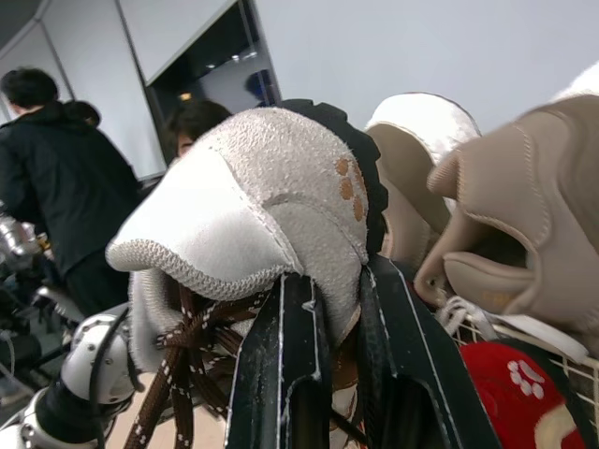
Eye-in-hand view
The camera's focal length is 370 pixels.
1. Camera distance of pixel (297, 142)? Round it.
approx. 9 cm
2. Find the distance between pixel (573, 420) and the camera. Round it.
approx. 15 cm
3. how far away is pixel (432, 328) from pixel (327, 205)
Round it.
approx. 3 cm
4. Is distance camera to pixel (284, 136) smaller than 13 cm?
yes
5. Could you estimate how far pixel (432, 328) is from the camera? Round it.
approx. 7 cm
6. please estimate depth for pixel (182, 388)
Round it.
approx. 10 cm
